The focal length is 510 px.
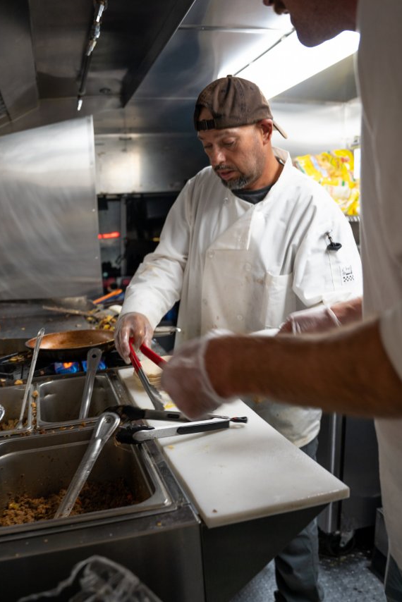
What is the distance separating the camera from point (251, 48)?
2.63 metres

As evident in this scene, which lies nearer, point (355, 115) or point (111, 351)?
point (111, 351)

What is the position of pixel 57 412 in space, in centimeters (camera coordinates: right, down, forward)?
(-46, 36, 163)

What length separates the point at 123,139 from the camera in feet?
13.1

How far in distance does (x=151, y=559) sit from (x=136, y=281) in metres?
1.22

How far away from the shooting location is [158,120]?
389 centimetres

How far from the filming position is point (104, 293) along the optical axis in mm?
3865

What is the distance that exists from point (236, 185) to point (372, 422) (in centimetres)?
121

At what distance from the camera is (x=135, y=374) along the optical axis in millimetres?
1673

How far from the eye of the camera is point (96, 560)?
0.68 metres

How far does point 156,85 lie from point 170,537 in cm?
298

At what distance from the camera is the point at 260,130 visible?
5.93ft

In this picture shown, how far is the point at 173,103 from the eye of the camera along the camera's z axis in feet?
12.1

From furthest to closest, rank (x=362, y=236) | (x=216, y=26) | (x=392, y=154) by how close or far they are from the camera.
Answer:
(x=216, y=26)
(x=362, y=236)
(x=392, y=154)

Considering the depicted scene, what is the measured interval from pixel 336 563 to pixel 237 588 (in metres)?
1.54

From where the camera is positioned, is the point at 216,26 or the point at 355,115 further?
the point at 355,115

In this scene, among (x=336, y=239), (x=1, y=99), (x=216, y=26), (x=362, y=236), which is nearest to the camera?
(x=362, y=236)

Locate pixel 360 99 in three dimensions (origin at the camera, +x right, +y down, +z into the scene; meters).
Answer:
(0.21, -0.26, 0.69)

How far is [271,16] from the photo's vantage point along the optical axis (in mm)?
2164

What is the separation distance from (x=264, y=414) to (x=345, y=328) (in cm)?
124

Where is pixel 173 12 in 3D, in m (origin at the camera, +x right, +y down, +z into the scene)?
(-0.11, -1.10, 1.98)

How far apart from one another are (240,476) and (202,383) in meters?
0.36
